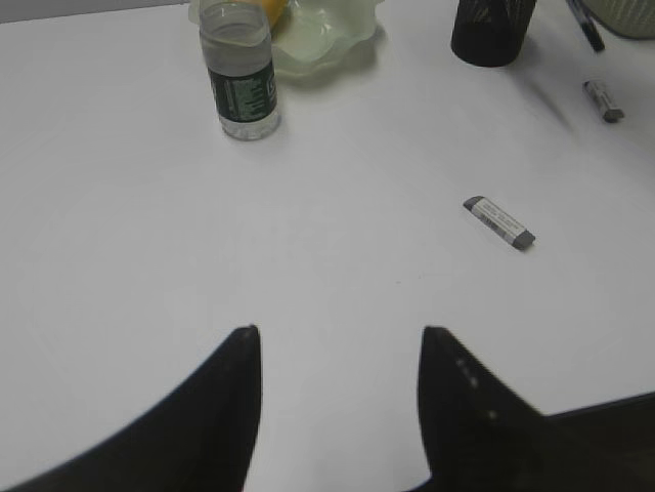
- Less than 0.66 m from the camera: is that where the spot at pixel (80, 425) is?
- Yes.
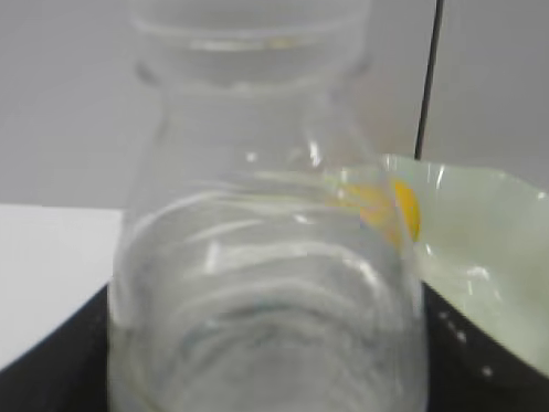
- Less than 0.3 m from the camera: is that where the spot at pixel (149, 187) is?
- No.
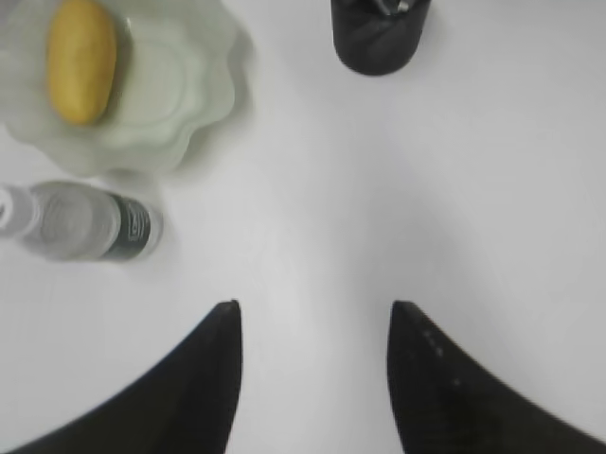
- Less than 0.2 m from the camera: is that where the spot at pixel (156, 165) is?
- No.
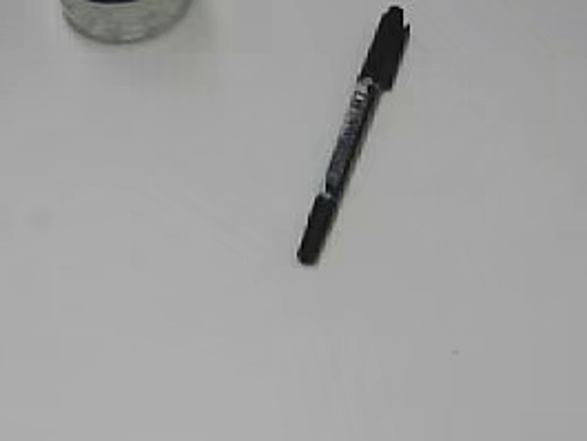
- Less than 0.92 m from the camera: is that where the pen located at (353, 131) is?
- Yes.
